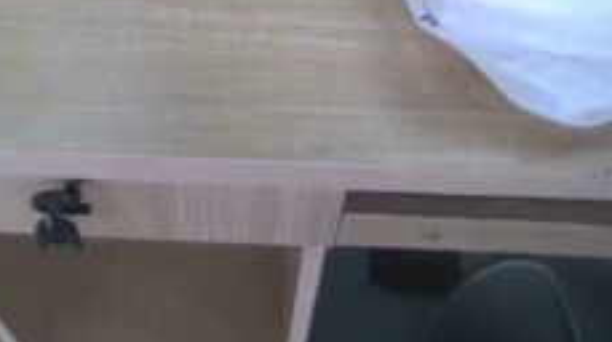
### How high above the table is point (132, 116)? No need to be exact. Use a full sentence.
Point (132, 116) is 0 millimeters above the table.

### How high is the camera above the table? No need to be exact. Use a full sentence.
The camera is 383 millimeters above the table.

